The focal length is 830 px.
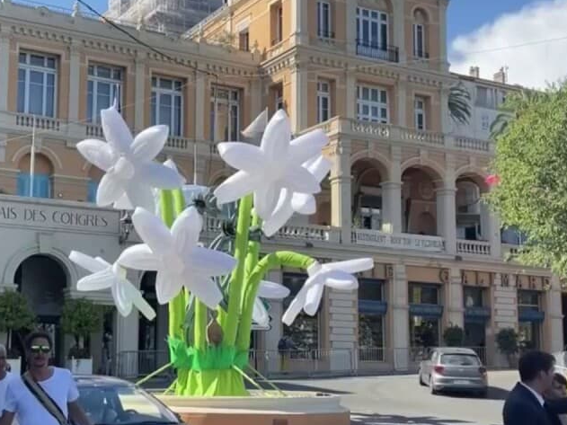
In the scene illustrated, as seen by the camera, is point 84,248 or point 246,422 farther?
point 84,248

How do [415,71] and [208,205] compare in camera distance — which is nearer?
[415,71]

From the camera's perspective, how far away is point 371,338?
17894 millimetres

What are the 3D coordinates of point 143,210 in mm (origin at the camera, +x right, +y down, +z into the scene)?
(-1675, -22, 9773)

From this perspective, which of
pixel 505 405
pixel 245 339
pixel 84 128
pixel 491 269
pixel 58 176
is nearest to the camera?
pixel 505 405

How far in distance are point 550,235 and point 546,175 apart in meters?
0.54

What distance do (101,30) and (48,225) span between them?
9.43 m

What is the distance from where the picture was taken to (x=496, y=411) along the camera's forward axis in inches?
438

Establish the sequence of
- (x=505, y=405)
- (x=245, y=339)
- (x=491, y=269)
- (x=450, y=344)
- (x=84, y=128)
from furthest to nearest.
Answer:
(x=84, y=128)
(x=245, y=339)
(x=450, y=344)
(x=491, y=269)
(x=505, y=405)

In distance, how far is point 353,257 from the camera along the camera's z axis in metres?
17.0

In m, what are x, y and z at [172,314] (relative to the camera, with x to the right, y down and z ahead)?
(-2.00, 1.83, 14.79)

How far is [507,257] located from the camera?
31.0ft

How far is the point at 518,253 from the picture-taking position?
8738 mm

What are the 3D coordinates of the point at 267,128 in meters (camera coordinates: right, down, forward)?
(-0.23, -1.13, 11.29)

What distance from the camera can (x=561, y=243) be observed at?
7532mm

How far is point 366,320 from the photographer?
17.5 metres

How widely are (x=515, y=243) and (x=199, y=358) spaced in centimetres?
701

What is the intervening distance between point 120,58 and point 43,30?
4582mm

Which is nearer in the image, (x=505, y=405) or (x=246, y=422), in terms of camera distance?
(x=505, y=405)

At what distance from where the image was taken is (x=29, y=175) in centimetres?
2420

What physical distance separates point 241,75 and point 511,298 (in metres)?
5.87

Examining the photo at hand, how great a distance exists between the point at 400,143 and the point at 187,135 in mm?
4671

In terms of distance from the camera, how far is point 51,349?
5.44 m
